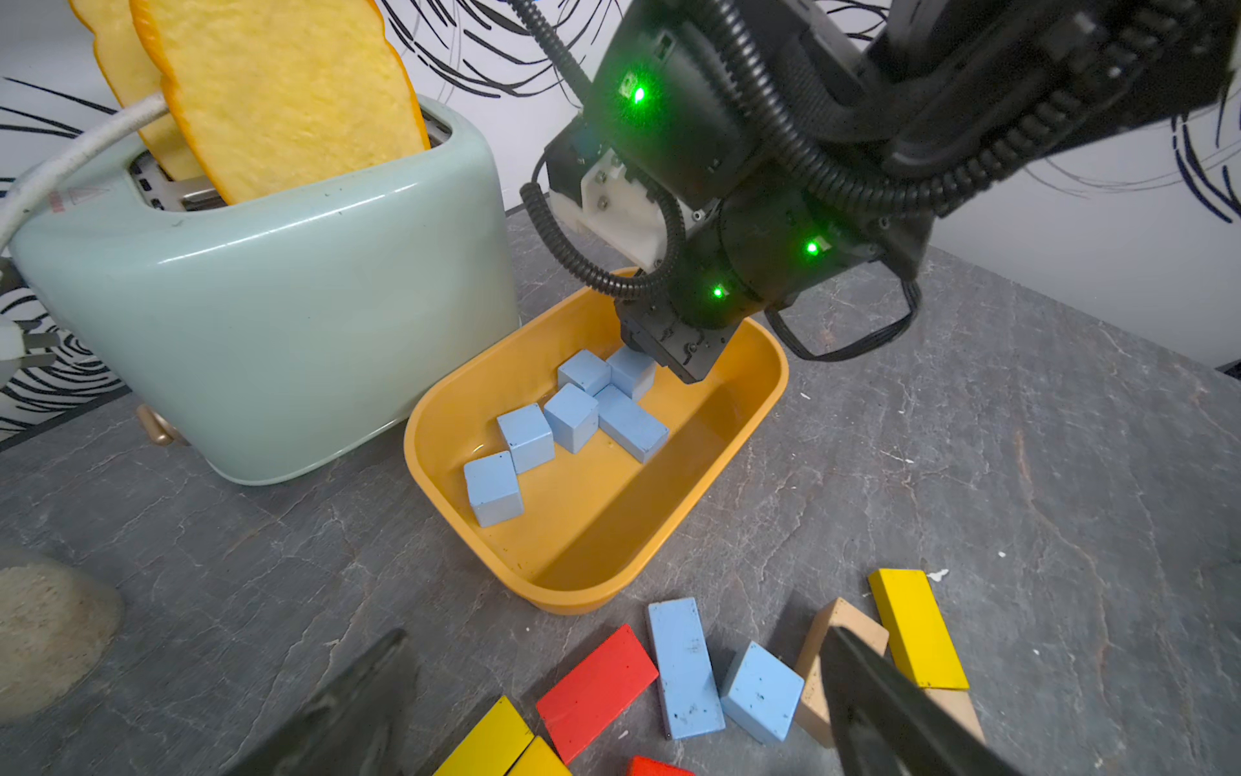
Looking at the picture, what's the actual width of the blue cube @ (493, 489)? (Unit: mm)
30 mm
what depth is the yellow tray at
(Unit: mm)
297 mm
